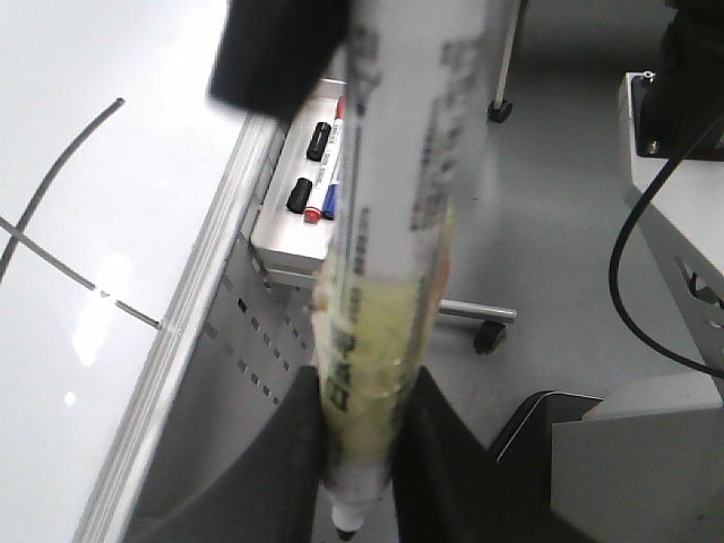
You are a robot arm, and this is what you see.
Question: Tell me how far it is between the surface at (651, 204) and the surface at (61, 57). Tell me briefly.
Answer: Roughly 15.5 in.

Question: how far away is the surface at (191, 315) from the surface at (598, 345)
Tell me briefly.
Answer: Estimated: 40.9 in.

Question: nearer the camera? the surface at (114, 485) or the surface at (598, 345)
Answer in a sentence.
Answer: It's the surface at (114, 485).

